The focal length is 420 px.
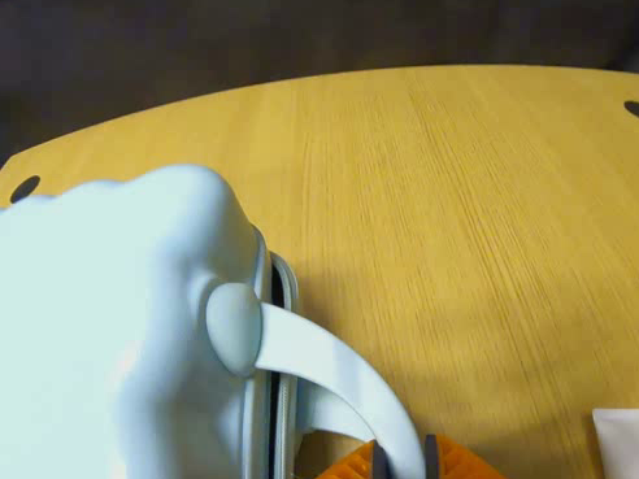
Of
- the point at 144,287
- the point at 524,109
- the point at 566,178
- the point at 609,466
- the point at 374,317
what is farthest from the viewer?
the point at 524,109

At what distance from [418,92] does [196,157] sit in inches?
10.73

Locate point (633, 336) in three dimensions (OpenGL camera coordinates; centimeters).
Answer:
(21.2, -7.4, -21.8)

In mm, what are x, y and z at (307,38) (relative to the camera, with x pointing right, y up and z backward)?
(-31, 298, -488)

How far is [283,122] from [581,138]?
0.331 metres

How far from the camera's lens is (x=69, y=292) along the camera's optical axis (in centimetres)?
13.4

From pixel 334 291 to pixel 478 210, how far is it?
0.141m

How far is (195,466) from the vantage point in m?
0.113

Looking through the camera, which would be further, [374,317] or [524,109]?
[524,109]

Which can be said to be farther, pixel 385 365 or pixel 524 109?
pixel 524 109

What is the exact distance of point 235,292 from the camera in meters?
0.144

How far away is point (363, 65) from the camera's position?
0.524 metres

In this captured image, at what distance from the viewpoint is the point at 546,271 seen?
269 millimetres

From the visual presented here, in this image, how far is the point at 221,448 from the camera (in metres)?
0.126

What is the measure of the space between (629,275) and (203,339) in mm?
298

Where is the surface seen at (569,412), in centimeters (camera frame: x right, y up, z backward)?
(14.6, -11.9, -19.6)

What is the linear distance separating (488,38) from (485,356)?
498 millimetres

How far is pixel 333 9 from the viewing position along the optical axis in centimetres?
45.5

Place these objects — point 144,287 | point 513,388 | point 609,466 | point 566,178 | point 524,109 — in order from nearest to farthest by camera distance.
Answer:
point 144,287 → point 609,466 → point 513,388 → point 566,178 → point 524,109

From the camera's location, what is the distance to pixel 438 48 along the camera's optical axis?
1.648 feet

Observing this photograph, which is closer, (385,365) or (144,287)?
(144,287)

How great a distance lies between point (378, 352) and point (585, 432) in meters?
0.144

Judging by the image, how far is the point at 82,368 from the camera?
115mm
